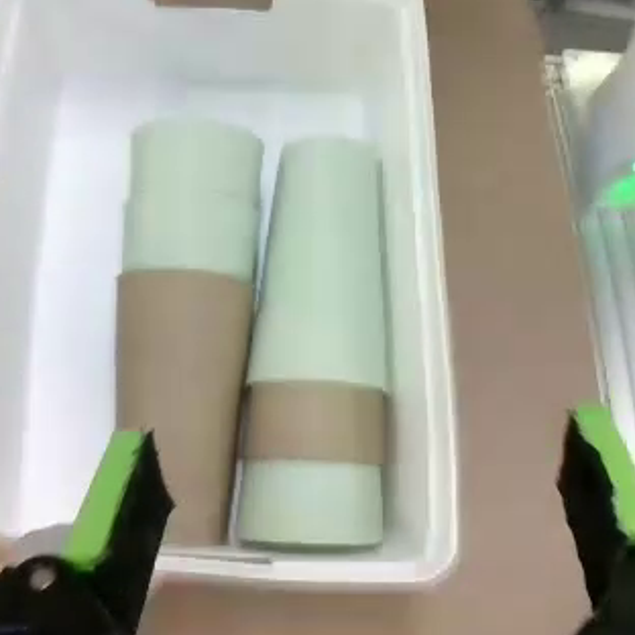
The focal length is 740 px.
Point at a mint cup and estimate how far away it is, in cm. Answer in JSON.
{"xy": [318, 330], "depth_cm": 40.6}
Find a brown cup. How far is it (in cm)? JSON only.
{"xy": [184, 320], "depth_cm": 40.4}
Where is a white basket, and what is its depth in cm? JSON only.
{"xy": [88, 62], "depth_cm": 49.7}
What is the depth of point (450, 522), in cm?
34.2
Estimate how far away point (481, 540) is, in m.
0.481
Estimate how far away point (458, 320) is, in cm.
57.6
